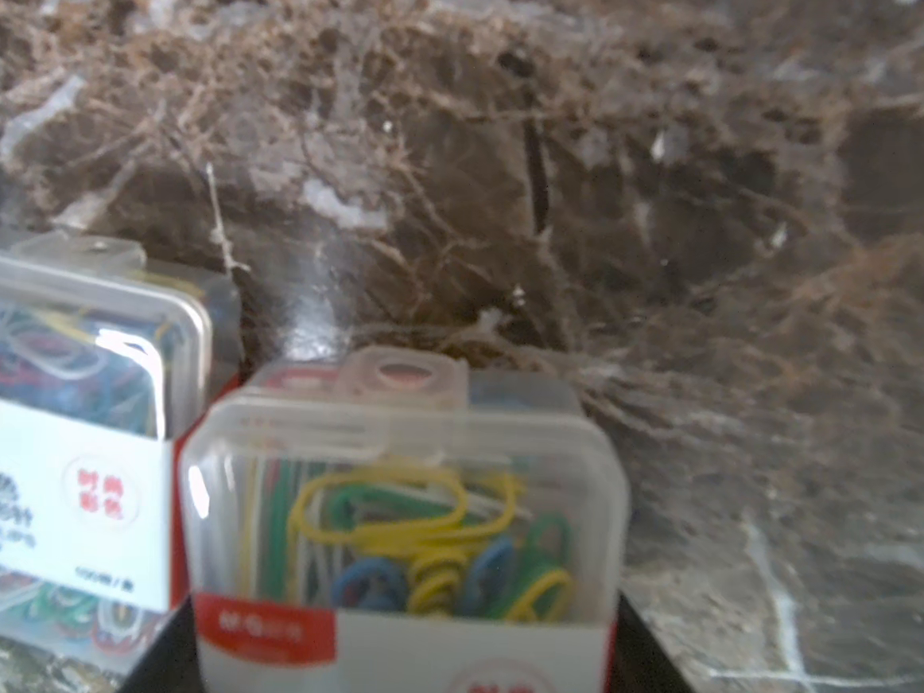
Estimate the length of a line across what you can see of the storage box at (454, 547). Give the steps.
True size ≈ 5.0 cm
Edges: (187, 547), (622, 547)
Size in pixels = 622 − 187 = 435 px
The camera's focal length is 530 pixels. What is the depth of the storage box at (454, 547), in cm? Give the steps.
Depth = focal length × true size / size in pixels = 530 × 5.0 / 435 = 6.1 cm
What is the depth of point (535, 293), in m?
0.089
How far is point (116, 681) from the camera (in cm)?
13.8
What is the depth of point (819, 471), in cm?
8.9
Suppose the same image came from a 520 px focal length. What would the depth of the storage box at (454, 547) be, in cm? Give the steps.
Depth = focal length × true size / size in pixels = 520 × 5.0 / 435 = 6.0 cm
